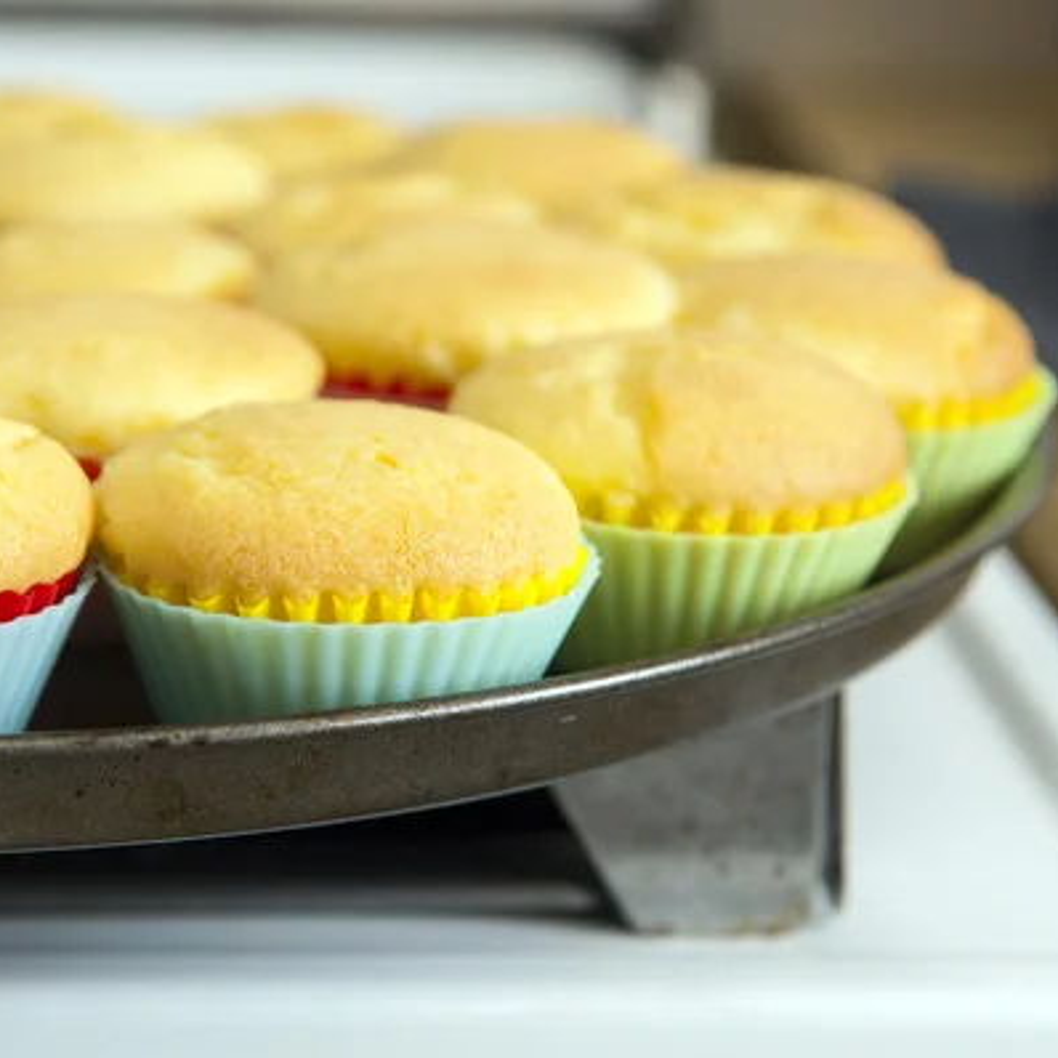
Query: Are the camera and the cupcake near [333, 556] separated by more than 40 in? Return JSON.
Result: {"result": false}
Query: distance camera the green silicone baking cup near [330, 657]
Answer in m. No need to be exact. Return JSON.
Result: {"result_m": 0.43}
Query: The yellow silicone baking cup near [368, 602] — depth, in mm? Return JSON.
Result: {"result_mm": 429}
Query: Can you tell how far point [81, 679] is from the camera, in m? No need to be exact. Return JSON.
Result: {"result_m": 0.48}
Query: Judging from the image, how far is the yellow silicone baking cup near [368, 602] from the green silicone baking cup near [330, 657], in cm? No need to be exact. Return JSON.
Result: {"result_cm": 1}
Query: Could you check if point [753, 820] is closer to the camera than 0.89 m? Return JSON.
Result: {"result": true}
